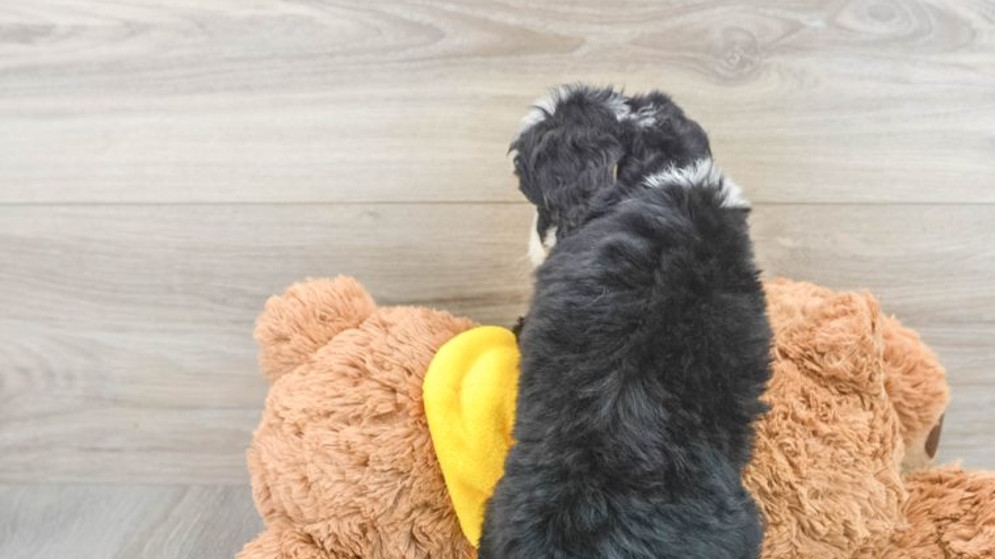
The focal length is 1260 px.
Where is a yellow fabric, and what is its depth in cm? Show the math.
Location: (471, 416)
Edge pixels: (466, 537), (477, 327)
Span in the image = sqrt((477 - 466)^2 + (537 - 327)^2) = 210 px
Actual span: about 13.1 cm
Distance from the camera = focal length * actual span / span in the image = 1260 * 13.1 / 210 = 78.6 cm
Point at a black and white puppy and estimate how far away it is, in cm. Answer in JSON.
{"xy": [637, 407], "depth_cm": 70.1}
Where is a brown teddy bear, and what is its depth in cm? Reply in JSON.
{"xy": [798, 482], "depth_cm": 79.8}
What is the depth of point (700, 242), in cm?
71.8
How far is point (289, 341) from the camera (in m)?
0.837
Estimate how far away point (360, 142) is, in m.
0.921
